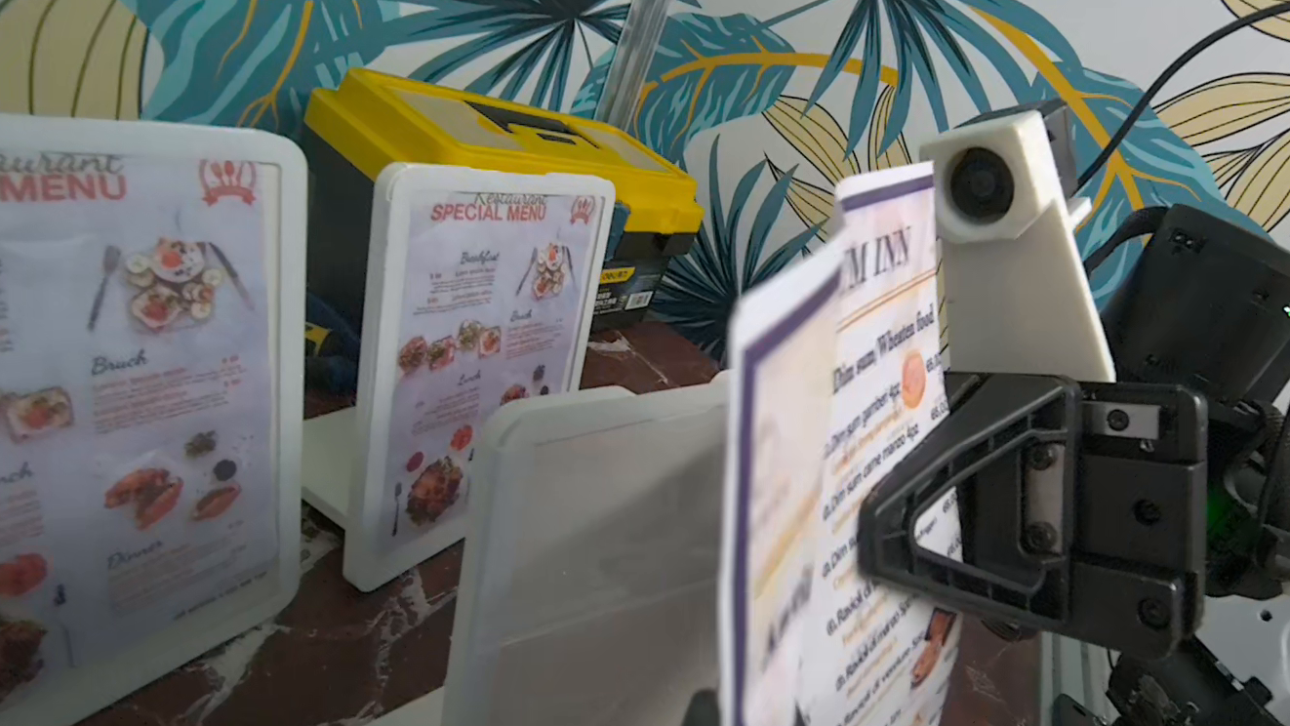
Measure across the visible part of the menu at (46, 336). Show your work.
Real span ≈ 20.2 cm
Endpoints: (46, 120), (46, 696)
Span in the image = 696 - 120 = 576 px
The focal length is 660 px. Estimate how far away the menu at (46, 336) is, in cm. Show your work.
Distance = focal length * real span / span in the image = 660 * 20.2 / 576 = 23.1 cm
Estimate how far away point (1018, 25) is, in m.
0.678
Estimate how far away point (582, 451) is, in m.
0.214
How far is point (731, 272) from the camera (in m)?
0.870
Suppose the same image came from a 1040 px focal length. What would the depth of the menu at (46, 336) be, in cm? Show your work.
Distance = focal length * real span / span in the image = 1040 * 20.2 / 576 = 36.5 cm
